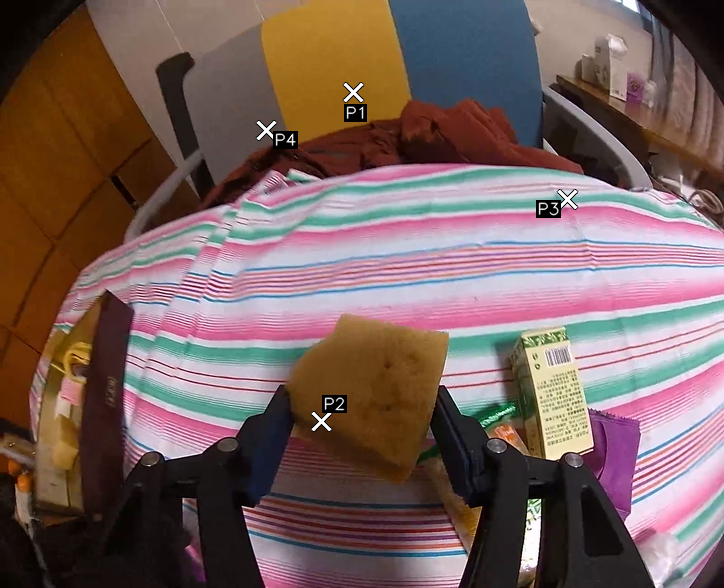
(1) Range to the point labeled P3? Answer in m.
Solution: 0.197 m
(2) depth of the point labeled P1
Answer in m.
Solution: 0.561 m
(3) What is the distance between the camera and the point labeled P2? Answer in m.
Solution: 0.101 m
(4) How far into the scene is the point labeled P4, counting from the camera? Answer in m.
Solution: 0.687 m
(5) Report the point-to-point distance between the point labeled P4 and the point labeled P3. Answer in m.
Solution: 0.836 m
